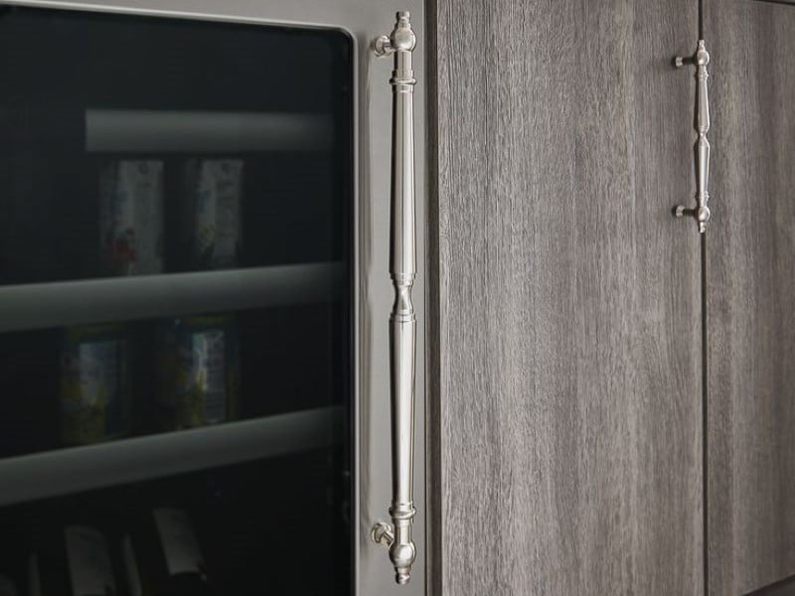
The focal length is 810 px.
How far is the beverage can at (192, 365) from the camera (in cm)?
70.1
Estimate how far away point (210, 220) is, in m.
0.70
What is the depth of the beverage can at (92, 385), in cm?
65.4
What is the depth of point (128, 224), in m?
0.66
